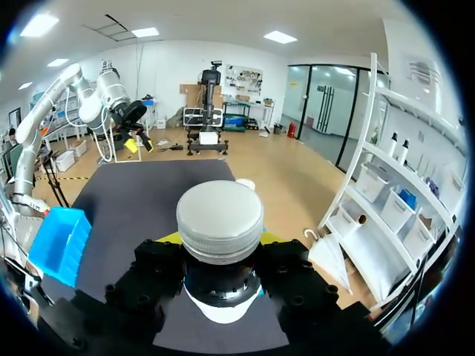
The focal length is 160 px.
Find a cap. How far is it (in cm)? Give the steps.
Position in the image: (220, 213)
Edges: (177, 222), (263, 222)
Size in pixels = 263 − 177 = 86 px
True size ≈ 4.1 cm
Depth = focal length × true size ÷ size in pixels = 160 × 4.1 ÷ 86 = 7.6 cm
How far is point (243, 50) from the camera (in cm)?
331.8
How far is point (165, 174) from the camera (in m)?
0.637
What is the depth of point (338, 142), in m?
2.800
